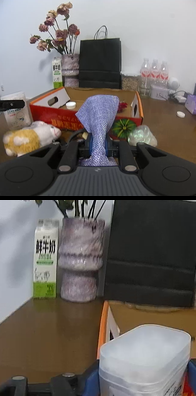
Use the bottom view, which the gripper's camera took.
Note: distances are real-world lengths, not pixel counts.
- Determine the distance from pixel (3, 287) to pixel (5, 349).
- 48.0 cm
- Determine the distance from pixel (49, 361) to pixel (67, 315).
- 21.2 cm
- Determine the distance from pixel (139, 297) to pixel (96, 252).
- 17.7 cm
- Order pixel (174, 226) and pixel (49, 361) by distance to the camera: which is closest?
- pixel (49, 361)
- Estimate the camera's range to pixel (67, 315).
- 56.5 cm
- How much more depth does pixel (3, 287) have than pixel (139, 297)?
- 16.9 cm
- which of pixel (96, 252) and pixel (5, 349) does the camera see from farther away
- pixel (96, 252)
